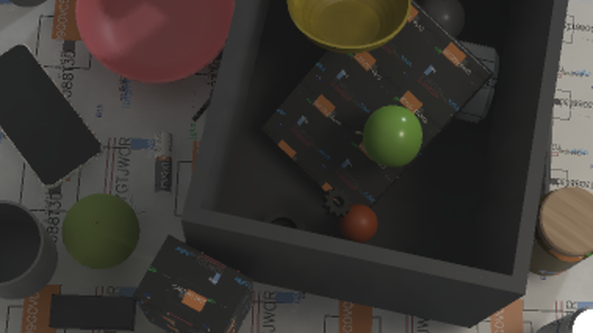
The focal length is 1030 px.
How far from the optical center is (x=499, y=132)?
3.554 ft

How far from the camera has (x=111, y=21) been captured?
1.151 metres

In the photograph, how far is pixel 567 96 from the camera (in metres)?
1.135

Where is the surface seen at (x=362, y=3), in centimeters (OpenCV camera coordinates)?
(6.7, -16.6, 104.6)

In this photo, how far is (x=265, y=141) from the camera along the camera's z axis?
1.125m

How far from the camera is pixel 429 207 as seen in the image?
43.87 inches

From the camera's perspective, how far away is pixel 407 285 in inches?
36.88

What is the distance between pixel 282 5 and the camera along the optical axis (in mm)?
1172

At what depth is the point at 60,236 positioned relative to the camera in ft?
3.567
